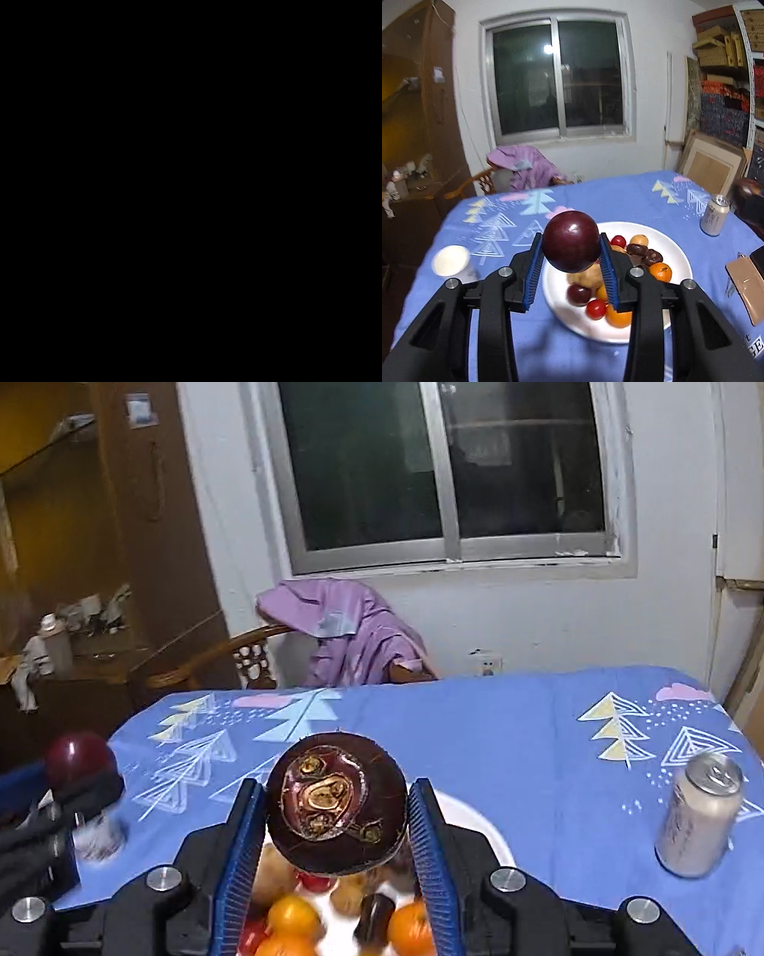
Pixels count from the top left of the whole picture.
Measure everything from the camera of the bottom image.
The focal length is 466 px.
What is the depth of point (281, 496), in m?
1.522
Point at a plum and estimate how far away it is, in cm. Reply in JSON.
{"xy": [79, 755], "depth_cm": 19.8}
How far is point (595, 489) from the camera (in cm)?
122.9
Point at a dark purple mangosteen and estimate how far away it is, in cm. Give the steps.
Position in the image: (335, 802)
Edge pixels: (336, 732), (336, 877)
Apparent size = 877 - 732 = 145 px
Real size ≈ 3.9 cm
Distance from the camera = focal length * real size / apparent size = 466 * 3.9 / 145 = 12.5 cm
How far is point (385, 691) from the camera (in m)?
0.657
